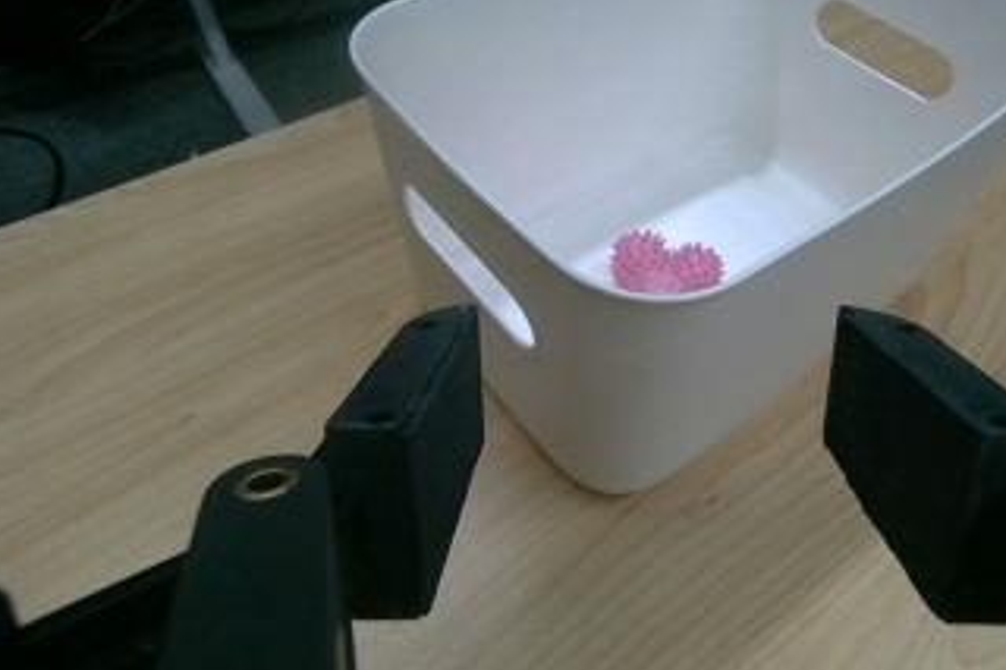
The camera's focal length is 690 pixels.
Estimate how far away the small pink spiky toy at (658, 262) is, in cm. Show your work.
Actual size: about 5.7 cm
Edge pixels: (611, 262), (724, 262)
Apparent size = 724 - 611 = 113 px
Distance from the camera = focal length * actual size / apparent size = 690 * 5.7 / 113 = 34.8 cm
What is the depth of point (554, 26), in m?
0.320
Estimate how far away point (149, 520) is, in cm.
28.0
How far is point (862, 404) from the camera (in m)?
0.092
